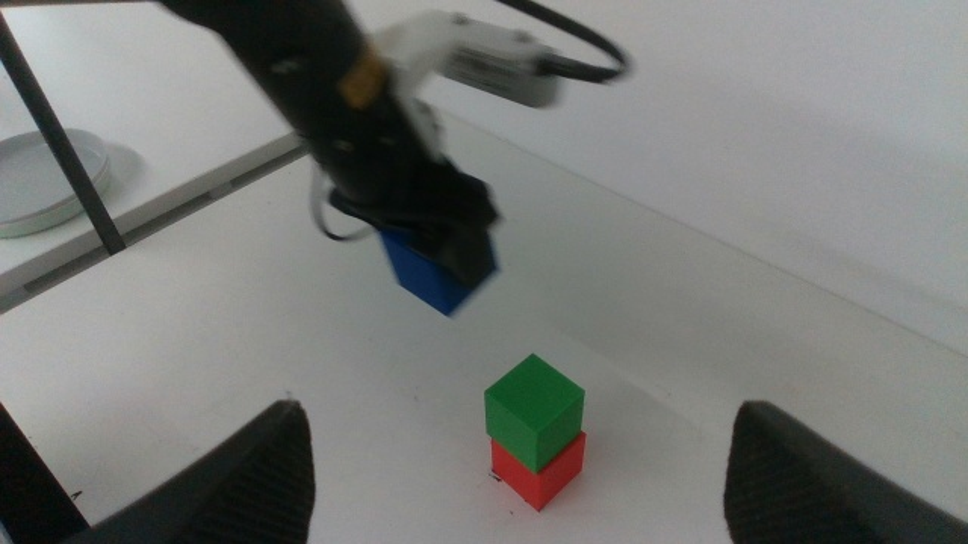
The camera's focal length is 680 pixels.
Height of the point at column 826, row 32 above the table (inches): 9.4
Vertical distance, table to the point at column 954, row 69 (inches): 9.4
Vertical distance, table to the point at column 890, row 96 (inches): 8.1
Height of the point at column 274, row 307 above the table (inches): 0.0
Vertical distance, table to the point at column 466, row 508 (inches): 0.0
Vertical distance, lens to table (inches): 18.9
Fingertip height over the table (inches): 14.7
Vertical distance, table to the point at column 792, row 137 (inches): 5.6
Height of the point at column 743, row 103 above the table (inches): 6.2
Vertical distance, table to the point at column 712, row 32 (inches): 8.3
